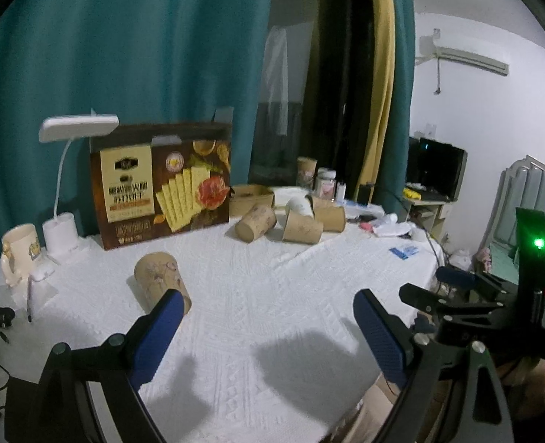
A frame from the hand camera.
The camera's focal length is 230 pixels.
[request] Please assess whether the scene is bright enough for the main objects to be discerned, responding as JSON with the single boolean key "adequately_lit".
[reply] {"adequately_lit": true}
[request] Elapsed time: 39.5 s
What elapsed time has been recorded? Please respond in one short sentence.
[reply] The recorded elapsed time is 39.5 seconds.
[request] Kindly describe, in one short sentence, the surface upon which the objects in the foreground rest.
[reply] The objects rest on a white tabletop.
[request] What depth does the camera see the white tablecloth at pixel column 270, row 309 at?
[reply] From the viewpoint of this photo, the white tablecloth at pixel column 270, row 309 is 32.6 cm away.
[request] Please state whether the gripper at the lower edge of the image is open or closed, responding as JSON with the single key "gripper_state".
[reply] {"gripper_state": "open"}
